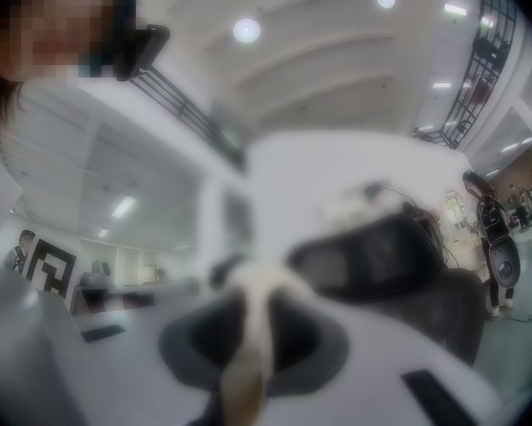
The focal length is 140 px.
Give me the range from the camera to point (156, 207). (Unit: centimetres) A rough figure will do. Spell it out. Two hundred sixty-nine centimetres.
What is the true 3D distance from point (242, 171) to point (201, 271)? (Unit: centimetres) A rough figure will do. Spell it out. Two hundred fifteen centimetres.
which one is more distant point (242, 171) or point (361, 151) Point (242, 171).
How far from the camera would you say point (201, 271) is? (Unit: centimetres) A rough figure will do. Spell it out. One hundred thirty-eight centimetres.
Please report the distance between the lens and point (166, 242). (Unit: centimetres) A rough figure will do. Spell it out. Four hundred fifty-six centimetres.
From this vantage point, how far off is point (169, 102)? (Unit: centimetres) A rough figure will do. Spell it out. One hundred forty-eight centimetres.
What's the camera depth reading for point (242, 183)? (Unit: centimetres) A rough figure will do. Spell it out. Two hundred fifty centimetres.
